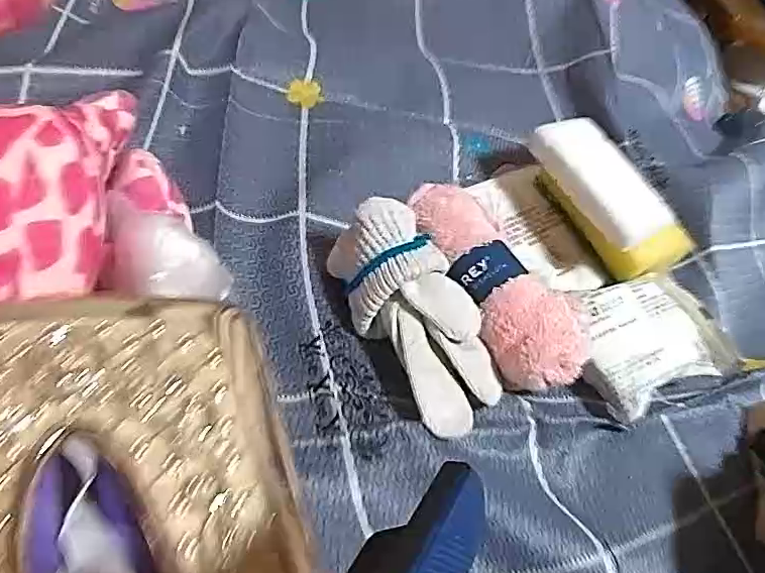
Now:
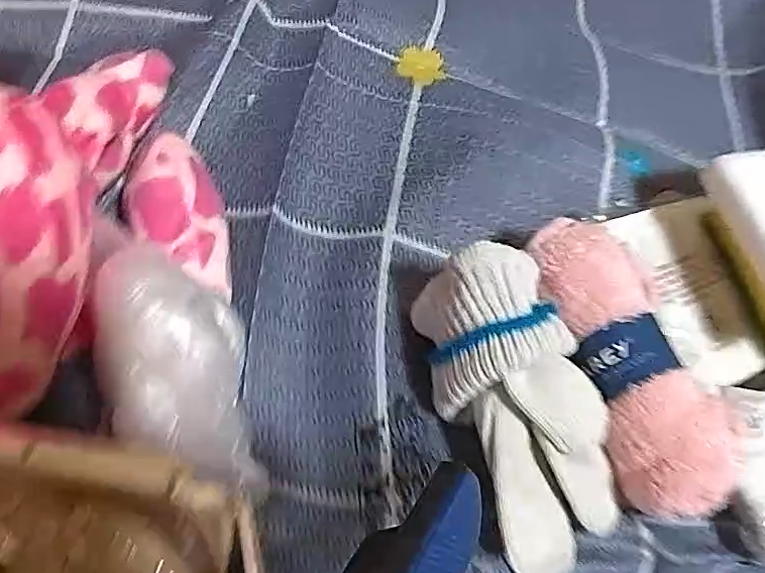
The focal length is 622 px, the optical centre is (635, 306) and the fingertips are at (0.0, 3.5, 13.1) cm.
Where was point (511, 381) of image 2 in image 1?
[407, 288]
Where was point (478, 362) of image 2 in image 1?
[382, 279]
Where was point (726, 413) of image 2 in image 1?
[569, 302]
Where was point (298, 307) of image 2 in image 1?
[244, 271]
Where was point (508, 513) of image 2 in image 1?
[419, 390]
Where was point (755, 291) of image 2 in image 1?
[584, 226]
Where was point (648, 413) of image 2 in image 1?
[509, 304]
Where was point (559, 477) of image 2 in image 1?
[453, 361]
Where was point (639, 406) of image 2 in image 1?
[501, 300]
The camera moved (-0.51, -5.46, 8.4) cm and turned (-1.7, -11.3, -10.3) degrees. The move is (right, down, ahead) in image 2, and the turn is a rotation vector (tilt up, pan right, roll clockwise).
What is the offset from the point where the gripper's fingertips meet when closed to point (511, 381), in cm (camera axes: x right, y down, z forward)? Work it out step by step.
Same point in image 1: (407, 288)
Lens distortion: small
With the camera's turn undone = (407, 288) rotated by (1.7, 11.3, 10.3) degrees = (545, 243)
Shift in y = 243 − 381 = -138 px
Pixels from centre = 243 − 306 = -63 px
Depth = (focal length × move down − pixels from centre × move ahead) ÷ shift = (622 × (-5.46) − (-63) × 8.4) ÷ (-138) = (-3396.12 − (-529.2)) ÷ (-138) = -2866.92 ÷ (-138) = 20.8 cm
Right of the camera = (x − centre x) × depth ÷ focal length = (511 − 635) × 20.8 ÷ 622 = -4.1 cm
Down from the camera = (y − centre y) × depth ÷ focal length = (381 − 306) × 20.8 ÷ 622 = 2.5 cm
Offset = (right, down, depth) − fingertips = (-4.1, 2.5, 20.8) − (0.0, 3.5, 13.1) = (-4.1, -1.0, 7.7) cm
Between the fingers? no
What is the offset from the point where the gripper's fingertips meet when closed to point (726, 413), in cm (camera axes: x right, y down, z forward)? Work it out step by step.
Same point in image 1: (569, 302)
Lens distortion: small
With the camera's turn undone = (569, 302) rotated by (1.7, 11.3, 10.3) degrees = (695, 283)
Shift in y = 283 − 413 = -130 px
Pixels from centre = 283 − 306 = -23 px
Depth = (focal length × move down − pixels from centre × move ahead) ÷ shift = (622 × (-5.46) − (-23) × 8.4) ÷ (-130) = (-3396.12 − (-193.2)) ÷ (-130) = -3202.92 ÷ (-130) = 24.6 cm
Right of the camera = (x − centre x) × depth ÷ focal length = (726 − 635) × 24.6 ÷ 622 = 3.6 cm
Down from the camera = (y − centre y) × depth ÷ focal length = (413 − 306) × 24.6 ÷ 622 = 4.2 cm
Offset = (right, down, depth) − fingertips = (3.6, 4.2, 24.6) − (0.0, 3.5, 13.1) = (3.6, 0.7, 11.5) cm
Between the fingers? no
